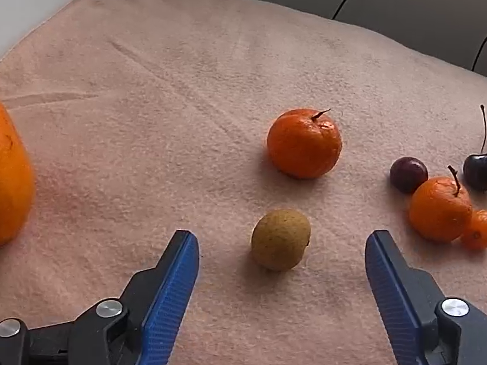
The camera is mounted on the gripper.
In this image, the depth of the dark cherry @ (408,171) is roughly 20.6 cm.
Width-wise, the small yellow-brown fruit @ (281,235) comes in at 2.3 cm.
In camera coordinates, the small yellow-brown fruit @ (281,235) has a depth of 14.6 cm.
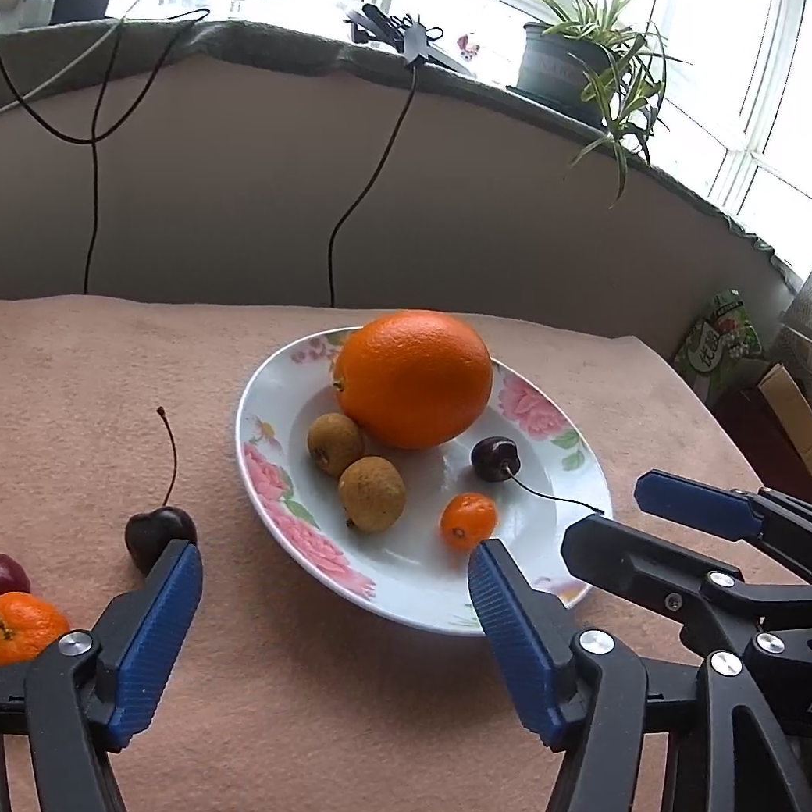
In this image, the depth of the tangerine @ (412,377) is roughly 20.0 cm.
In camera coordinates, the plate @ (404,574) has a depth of 18.0 cm.
